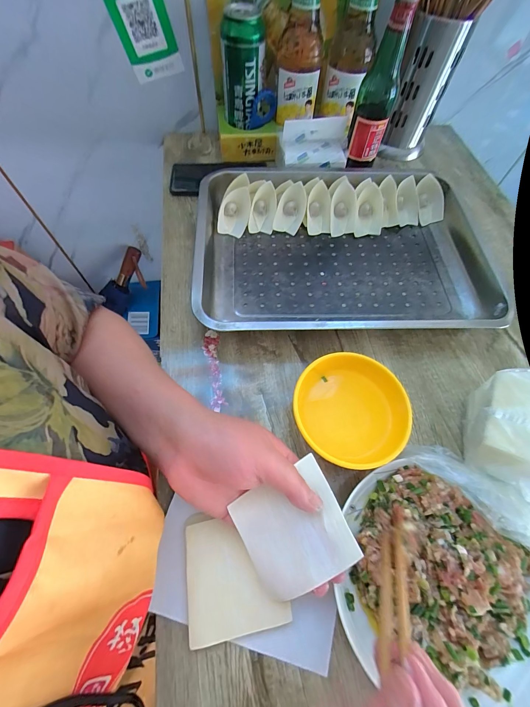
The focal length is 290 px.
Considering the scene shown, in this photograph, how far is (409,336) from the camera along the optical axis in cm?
38.0

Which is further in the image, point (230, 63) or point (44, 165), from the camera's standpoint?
point (44, 165)

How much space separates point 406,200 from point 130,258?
0.646m

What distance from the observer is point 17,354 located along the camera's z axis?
0.180 metres

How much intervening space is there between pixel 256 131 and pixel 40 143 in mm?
414

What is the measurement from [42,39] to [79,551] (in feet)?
2.190

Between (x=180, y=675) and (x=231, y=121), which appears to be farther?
(x=231, y=121)

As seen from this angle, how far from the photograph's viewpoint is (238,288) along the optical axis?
1.315ft

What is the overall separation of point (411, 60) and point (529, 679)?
2.457 feet

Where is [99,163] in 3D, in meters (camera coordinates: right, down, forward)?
(-0.343, -0.394, 0.603)

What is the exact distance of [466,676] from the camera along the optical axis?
8.17 inches

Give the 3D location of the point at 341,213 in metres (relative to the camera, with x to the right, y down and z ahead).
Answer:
(0.122, -0.222, 0.461)

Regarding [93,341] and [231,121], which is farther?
[231,121]

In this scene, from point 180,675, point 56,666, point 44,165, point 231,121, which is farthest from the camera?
point 44,165

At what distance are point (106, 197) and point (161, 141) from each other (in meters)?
0.190

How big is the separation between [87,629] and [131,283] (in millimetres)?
874

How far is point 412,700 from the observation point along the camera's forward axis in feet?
0.478

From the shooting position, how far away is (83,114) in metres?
0.526

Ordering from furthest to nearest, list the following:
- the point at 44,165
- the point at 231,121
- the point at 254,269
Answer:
the point at 44,165 > the point at 231,121 > the point at 254,269

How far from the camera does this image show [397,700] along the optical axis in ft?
0.490

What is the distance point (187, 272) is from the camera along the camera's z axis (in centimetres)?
41.5

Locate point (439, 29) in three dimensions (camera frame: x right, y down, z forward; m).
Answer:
(0.253, -0.470, 0.422)

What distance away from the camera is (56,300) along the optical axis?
0.267 m
